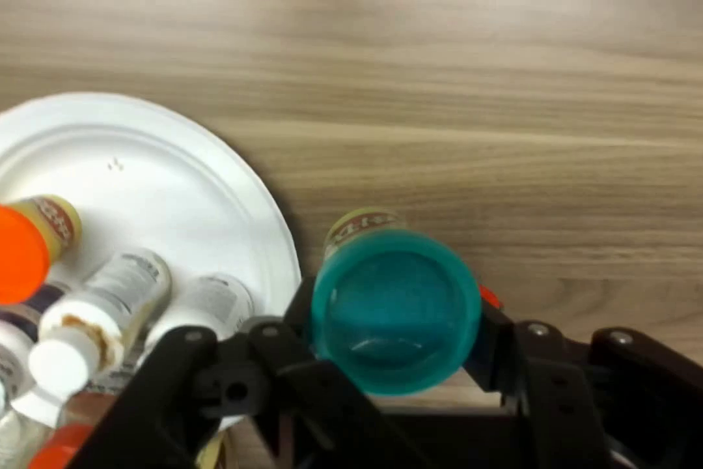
[request] Should someone behind the camera, looking the same way, grab the white plate seen at (165,191) with their right or left hand if they want to reach across their body?
[reply] right
[request] In the camera image, which one lacks the other on its left side: the teal lid or the white bottle seen at (92,323)?
[reply] the white bottle
[request] To help a person at the camera spot the white bottle seen at (92,323), should I tell them it's right or left of the teal lid?
[reply] left
